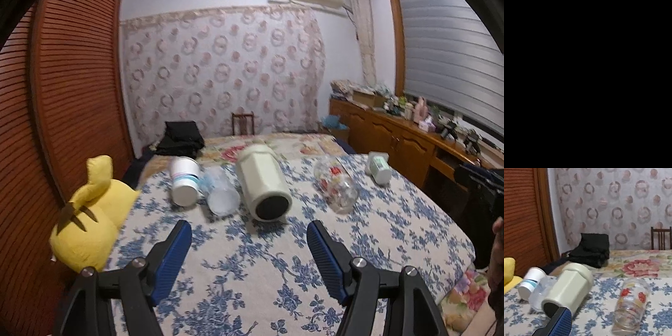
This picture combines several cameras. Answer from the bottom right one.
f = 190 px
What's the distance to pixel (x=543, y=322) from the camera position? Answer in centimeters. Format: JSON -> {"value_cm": 39.1}
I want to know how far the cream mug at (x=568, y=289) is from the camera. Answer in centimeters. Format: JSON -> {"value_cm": 38.4}
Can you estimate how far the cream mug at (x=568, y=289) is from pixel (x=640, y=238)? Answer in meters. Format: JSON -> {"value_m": 1.886}
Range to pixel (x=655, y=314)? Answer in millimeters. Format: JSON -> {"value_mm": 346}
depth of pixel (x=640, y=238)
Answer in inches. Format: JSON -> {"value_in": 84.0}
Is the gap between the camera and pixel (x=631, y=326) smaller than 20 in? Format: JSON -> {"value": true}
